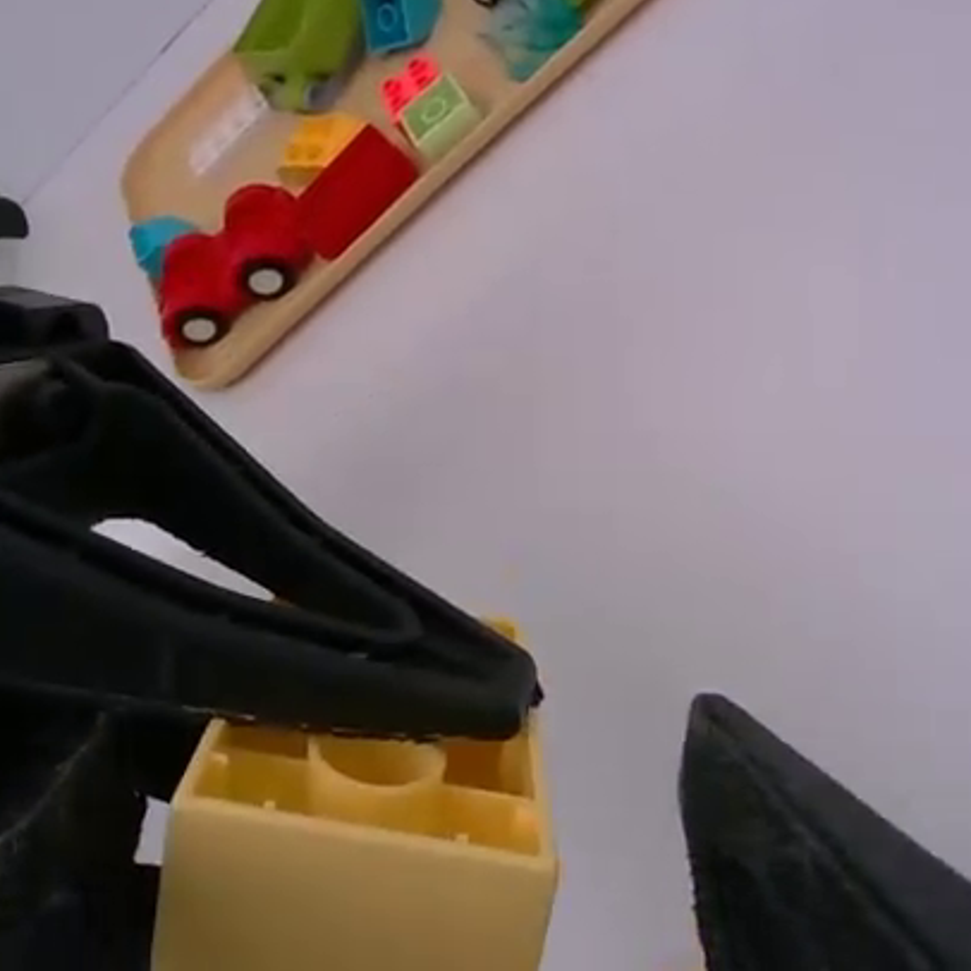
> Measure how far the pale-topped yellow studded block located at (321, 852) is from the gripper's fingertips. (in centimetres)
The pale-topped yellow studded block located at (321, 852) is 1.9cm away.
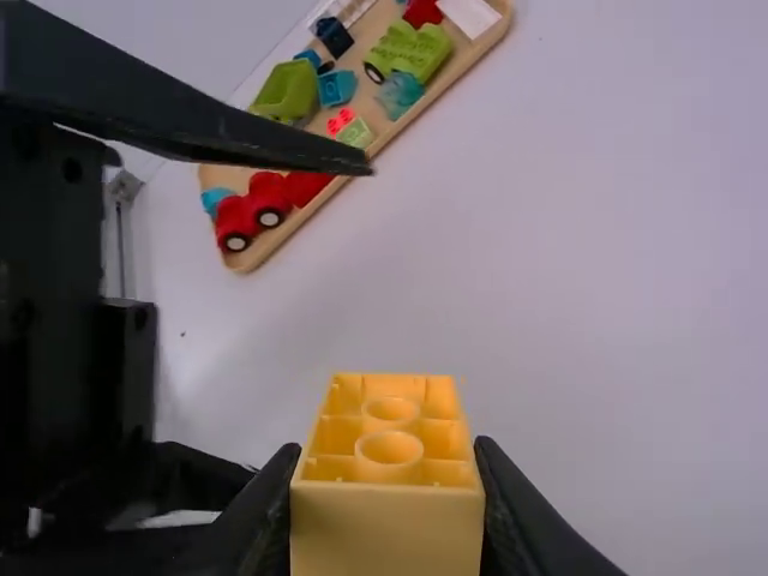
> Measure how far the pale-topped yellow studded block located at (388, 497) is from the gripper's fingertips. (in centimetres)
The pale-topped yellow studded block located at (388, 497) is 2.1cm away.
